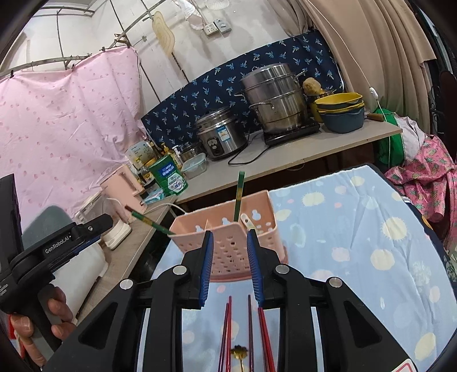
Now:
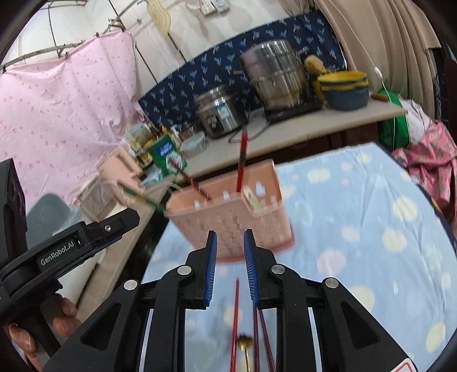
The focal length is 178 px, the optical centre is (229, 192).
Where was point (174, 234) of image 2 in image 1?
[175, 253]
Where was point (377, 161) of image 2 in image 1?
[370, 184]
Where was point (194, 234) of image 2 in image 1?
hidden
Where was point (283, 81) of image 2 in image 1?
[282, 105]
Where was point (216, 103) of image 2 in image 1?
[217, 125]
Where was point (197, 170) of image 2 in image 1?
[198, 193]
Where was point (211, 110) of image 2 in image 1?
[212, 132]
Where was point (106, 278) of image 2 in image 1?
[108, 291]
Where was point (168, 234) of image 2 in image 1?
[170, 252]
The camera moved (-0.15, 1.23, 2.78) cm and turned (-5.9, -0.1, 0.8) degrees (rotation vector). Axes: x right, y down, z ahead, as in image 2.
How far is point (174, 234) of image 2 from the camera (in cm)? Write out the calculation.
Same point in image 1: (175, 253)
Lens distortion: too large to triangulate
Depth ≈ 46.1 cm
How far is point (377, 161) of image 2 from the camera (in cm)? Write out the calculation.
Same point in image 1: (370, 184)
Lens distortion: too large to triangulate
Depth ≈ 32.8 cm
